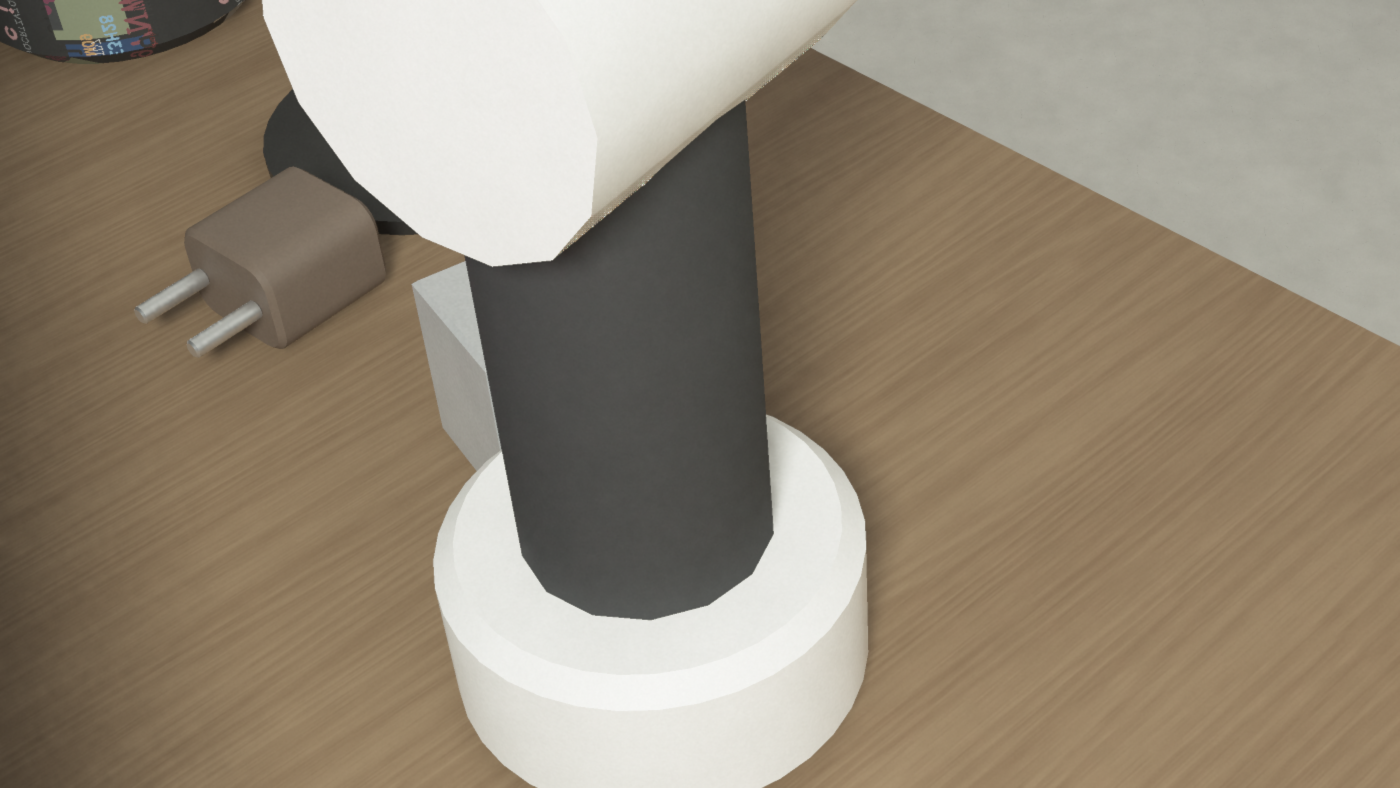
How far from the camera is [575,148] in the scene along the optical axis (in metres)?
0.233

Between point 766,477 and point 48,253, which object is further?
point 48,253

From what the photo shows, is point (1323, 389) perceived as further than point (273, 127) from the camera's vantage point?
No

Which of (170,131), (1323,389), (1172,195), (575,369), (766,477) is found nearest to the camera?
(575,369)

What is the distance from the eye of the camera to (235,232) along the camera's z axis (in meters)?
0.423

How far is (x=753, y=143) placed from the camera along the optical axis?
1.566 ft

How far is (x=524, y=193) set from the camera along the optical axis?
0.244 meters

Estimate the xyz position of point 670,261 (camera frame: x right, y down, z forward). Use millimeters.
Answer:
(-4, -18, 269)

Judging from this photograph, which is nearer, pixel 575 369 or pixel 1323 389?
pixel 575 369

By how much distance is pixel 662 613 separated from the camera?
0.315m

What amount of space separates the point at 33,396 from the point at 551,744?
171mm

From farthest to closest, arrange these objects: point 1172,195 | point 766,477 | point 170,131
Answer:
point 1172,195 > point 170,131 > point 766,477

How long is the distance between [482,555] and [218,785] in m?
0.064

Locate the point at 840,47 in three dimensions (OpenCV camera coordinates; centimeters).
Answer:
(16.3, -40.1, 223.5)

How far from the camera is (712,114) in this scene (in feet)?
0.829

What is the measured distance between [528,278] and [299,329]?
16.7 centimetres

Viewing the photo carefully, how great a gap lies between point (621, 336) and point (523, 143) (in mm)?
45

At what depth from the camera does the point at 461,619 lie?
321 mm

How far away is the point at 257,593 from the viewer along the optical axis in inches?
14.74

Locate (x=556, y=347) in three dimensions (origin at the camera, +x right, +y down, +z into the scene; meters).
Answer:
(-0.021, -0.007, 0.278)

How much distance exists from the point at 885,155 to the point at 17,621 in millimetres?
226

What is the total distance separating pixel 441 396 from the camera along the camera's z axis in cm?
39.5
